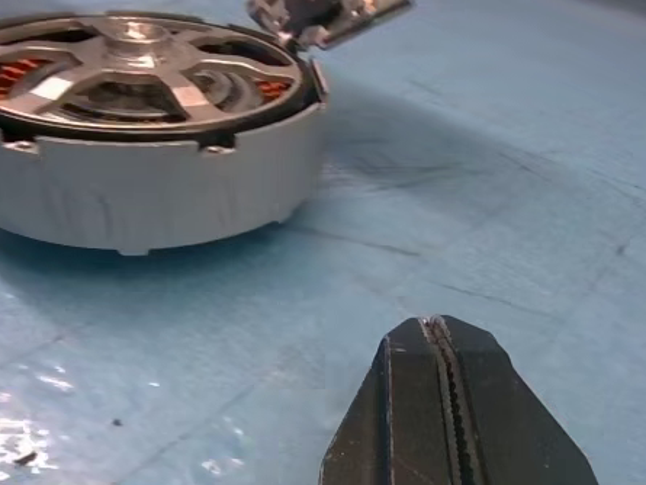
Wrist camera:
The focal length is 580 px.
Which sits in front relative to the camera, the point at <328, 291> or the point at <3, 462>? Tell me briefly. That would be the point at <3, 462>.
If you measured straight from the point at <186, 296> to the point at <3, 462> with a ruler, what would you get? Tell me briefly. They're about 4.9 cm apart.
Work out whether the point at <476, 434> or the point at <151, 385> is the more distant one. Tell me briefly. the point at <151, 385>
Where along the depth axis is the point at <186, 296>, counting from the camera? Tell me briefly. Around 13.4 cm.
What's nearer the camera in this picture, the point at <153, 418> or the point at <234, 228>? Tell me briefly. The point at <153, 418> is nearer the lens.
